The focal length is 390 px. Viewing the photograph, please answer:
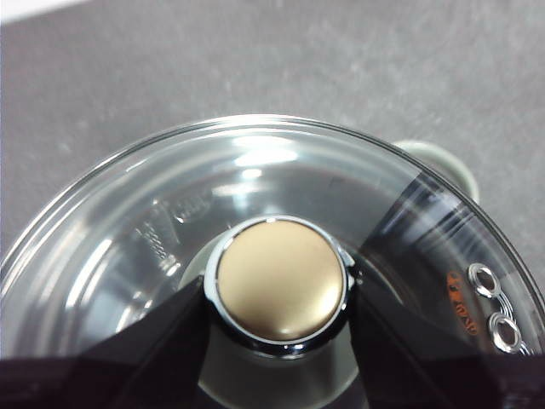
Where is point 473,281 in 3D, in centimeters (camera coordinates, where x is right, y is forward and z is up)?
(8.9, 17.8, -3.5)

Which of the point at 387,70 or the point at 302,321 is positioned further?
the point at 387,70

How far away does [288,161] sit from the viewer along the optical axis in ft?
0.684

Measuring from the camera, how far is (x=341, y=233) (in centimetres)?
21.1

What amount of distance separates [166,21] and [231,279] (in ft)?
1.622

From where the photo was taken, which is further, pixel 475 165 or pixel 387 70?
pixel 387 70

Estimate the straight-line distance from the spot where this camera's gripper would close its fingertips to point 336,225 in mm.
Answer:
85

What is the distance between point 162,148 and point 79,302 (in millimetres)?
83

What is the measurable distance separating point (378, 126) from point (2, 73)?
1.434ft

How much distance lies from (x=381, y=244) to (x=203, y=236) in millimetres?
94

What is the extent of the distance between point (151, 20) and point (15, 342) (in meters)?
0.463

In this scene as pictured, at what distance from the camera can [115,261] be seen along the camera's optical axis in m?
0.189

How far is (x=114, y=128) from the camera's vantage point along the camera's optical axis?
41.4 centimetres

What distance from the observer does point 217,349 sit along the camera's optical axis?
0.120 metres

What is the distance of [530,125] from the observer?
1.452 feet

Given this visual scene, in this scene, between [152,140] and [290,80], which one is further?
[290,80]

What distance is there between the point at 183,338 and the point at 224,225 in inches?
4.45

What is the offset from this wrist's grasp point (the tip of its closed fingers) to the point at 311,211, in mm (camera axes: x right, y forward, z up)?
(18, 77, 23)

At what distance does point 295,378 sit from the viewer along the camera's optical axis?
0.390 feet

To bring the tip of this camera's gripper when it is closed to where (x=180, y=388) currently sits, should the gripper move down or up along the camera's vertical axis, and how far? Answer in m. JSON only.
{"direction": "down", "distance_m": 0.019}

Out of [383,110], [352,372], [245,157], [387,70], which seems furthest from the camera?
[387,70]

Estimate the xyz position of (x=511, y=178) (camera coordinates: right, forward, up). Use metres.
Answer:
(0.242, 0.405, 0.028)

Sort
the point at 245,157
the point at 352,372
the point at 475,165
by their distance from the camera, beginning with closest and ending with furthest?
the point at 352,372 → the point at 245,157 → the point at 475,165

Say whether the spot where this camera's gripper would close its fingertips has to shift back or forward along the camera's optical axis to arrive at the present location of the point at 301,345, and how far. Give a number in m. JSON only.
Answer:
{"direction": "back", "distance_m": 0.030}

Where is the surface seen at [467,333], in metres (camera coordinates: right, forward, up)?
(0.083, 0.172, -0.057)

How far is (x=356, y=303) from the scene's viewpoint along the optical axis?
110 mm

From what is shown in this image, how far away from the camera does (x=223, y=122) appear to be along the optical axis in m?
0.207
